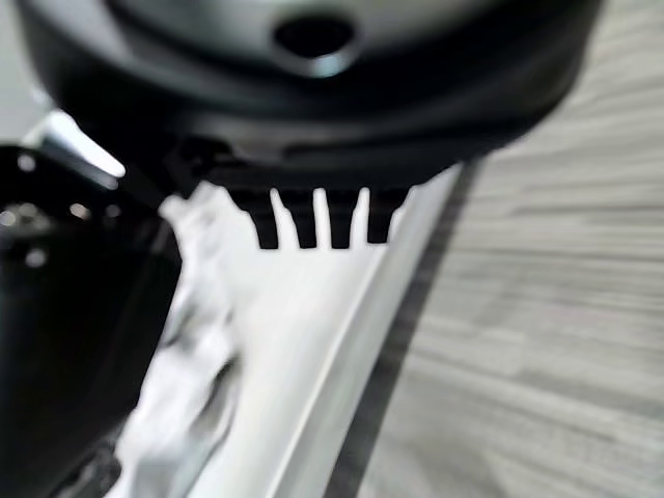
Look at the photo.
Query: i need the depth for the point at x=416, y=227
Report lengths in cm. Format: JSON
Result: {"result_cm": 47.8}
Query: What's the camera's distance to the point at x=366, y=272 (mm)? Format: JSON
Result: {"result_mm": 401}
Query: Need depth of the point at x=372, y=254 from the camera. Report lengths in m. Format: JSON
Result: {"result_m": 0.412}
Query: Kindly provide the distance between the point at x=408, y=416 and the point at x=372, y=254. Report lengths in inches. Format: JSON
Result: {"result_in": 15.3}
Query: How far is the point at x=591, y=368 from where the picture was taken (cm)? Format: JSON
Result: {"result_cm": 49.2}
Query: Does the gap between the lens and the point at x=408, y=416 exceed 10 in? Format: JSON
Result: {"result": true}
